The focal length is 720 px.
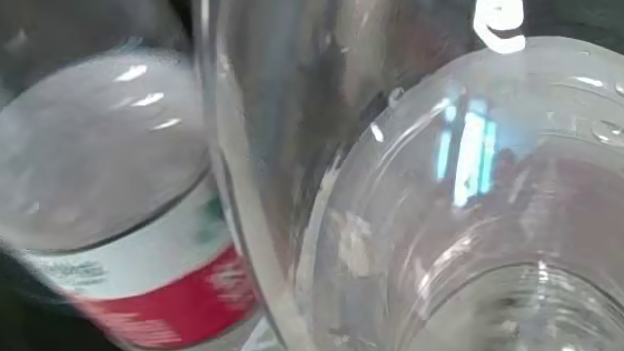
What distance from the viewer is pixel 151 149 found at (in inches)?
6.41

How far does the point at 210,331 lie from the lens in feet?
0.674

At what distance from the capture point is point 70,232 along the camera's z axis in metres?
0.168

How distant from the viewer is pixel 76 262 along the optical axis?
0.175m

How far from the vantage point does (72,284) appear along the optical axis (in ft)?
0.594

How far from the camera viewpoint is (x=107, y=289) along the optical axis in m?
0.182
